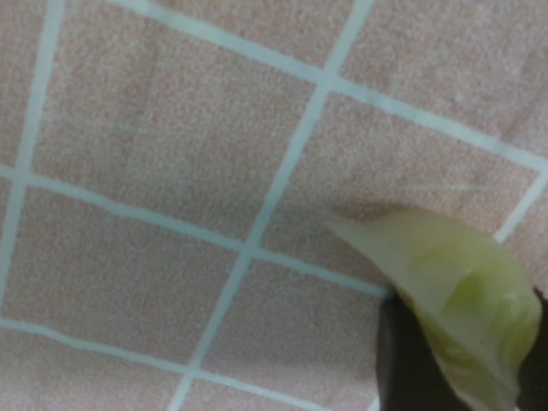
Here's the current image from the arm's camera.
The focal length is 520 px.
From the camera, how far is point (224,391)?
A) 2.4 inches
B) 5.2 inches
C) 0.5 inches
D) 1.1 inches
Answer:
B
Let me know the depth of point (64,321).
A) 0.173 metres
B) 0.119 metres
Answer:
B
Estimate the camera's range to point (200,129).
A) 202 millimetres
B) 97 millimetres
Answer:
B
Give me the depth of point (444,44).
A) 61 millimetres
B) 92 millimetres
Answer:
B
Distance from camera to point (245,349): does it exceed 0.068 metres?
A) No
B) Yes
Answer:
B
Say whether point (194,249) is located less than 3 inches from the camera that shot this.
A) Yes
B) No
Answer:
B
